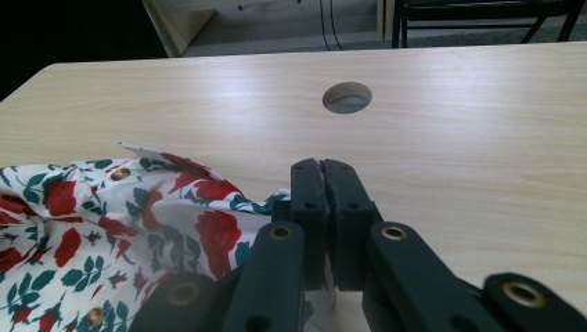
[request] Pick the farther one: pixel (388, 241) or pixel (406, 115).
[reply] pixel (406, 115)
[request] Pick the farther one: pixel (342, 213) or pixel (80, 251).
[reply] pixel (80, 251)
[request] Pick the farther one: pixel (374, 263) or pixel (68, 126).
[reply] pixel (68, 126)
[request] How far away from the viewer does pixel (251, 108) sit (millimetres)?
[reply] 330 millimeters from the camera.
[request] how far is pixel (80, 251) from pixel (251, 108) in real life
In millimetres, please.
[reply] The distance is about 202 millimeters.
